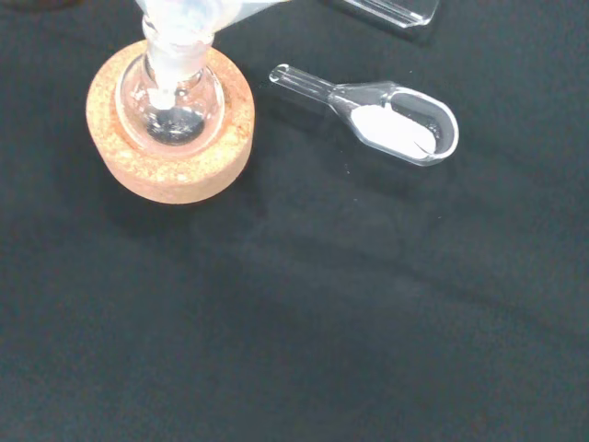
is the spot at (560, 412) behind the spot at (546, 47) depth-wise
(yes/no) No.
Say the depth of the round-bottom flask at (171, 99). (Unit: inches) 10.0
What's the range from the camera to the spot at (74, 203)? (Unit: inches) 11.0
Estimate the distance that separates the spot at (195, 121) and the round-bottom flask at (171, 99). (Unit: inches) 0.6
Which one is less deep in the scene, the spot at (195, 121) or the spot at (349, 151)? spot at (195, 121)
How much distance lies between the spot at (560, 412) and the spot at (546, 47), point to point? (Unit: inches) 8.5
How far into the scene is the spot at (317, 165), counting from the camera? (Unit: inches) 12.0
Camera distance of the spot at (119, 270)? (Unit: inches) 10.7
